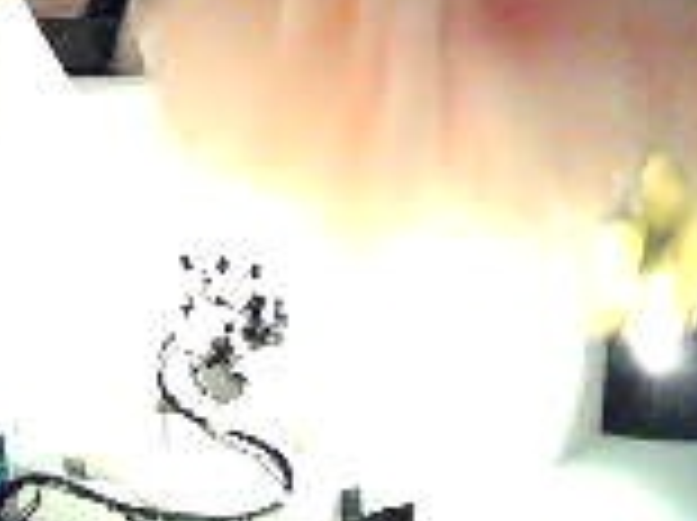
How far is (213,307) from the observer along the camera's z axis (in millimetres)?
524

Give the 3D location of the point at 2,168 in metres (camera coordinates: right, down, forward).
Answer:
(-0.556, -0.117, 0.354)

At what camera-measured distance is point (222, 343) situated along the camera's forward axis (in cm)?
49.6

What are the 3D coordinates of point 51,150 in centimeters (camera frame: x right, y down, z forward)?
(-62.6, -20.6, 51.9)

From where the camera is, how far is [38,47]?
377 millimetres

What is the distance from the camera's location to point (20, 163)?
406mm

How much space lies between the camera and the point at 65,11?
2.739ft

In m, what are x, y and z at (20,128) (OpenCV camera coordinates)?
(-0.571, -0.205, 0.384)

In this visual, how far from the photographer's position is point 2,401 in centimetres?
37.7

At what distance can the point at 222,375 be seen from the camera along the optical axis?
0.48m

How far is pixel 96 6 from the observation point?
3.089 feet

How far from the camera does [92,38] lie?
39.64 inches
